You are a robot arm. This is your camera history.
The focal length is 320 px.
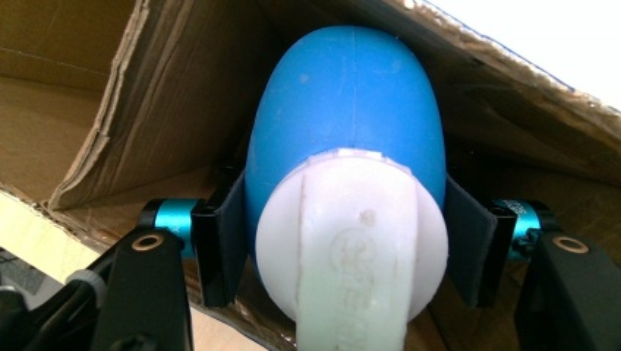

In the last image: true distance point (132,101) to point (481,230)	10 centimetres
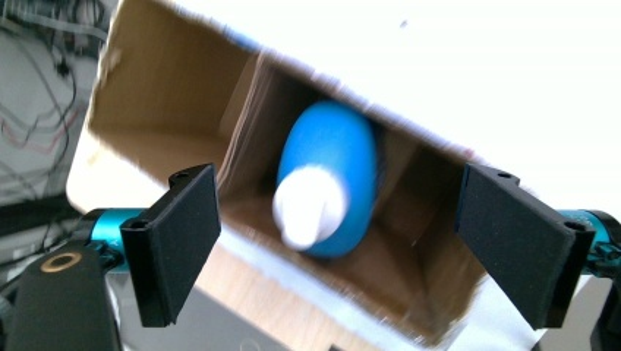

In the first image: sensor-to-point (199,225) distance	8 centimetres
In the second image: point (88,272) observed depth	6 centimetres
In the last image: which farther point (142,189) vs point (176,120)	Point (142,189)
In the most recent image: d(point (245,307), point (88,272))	36 centimetres
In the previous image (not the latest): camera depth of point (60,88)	19 centimetres
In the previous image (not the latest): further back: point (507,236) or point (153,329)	Point (507,236)
